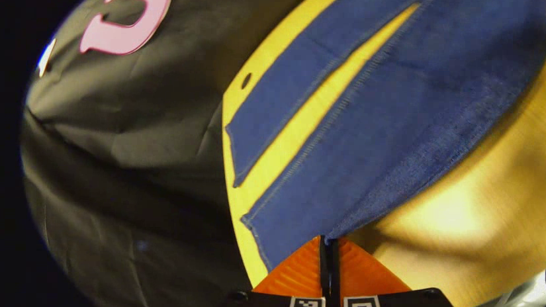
- Range to the point at (430, 131)?
- The point at (430, 131) sits about 5.2 inches away.
- Range to the point at (161, 126)?
- The point at (161, 126) sits about 29.1 inches away.
- Range to the point at (365, 114)?
- The point at (365, 114) sits about 7.7 inches away.
